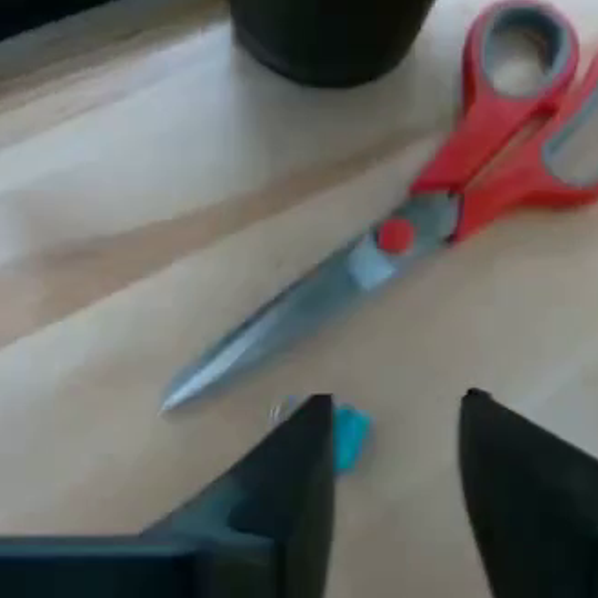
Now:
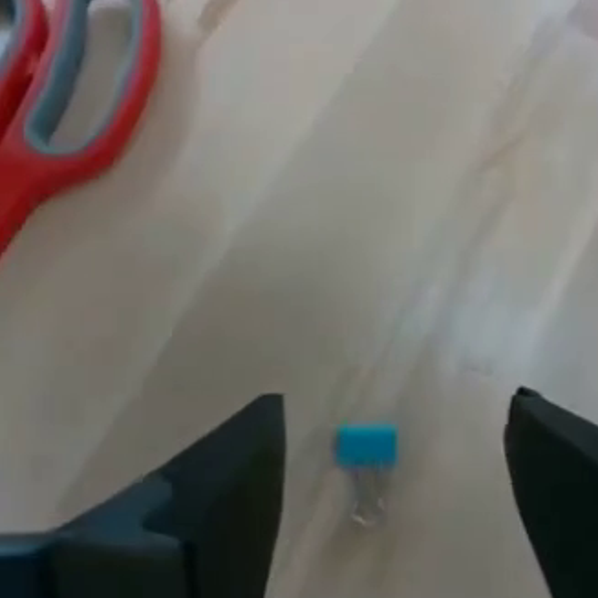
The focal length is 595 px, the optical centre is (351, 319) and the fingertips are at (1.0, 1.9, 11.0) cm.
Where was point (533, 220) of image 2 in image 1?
out of view
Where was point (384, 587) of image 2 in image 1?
out of view
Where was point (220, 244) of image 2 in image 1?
out of view
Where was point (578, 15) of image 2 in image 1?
out of view
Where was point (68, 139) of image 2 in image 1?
[565, 169]
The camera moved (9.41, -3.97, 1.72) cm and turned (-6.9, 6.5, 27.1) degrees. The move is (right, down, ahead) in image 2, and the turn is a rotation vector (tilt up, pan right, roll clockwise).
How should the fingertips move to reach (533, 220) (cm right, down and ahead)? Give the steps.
In image 1: out of view, so can't triangulate
Depth: about 17.9 cm
Right of the camera = (x - centre x) * depth / focal length = (533 - 351) * 17.9 / 595 = 5.5 cm
Down from the camera = (y - centre y) * depth / focal length = (220 - 319) * 17.9 / 595 = -3.0 cm
From the fingertips = (right, down, depth) - fingertips = (5.5, -3.0, 17.9) - (1.0, 1.9, 11.0) = (4.5, -4.9, 6.9) cm
Between the fingers? no
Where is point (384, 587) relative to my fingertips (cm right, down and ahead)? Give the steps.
In image 1: out of view, so can't triangulate
Depth: about 15.1 cm
Right of the camera = (x - centre x) * depth / focal length = (384 - 351) * 15.1 / 595 = 0.8 cm
Down from the camera = (y - centre y) * depth / focal length = (587 - 319) * 15.1 / 595 = 6.8 cm
From the fingertips = (right, down, depth) - fingertips = (0.8, 6.8, 15.1) - (1.0, 1.9, 11.0) = (-0.2, 4.9, 4.1) cm
Between the fingers? no
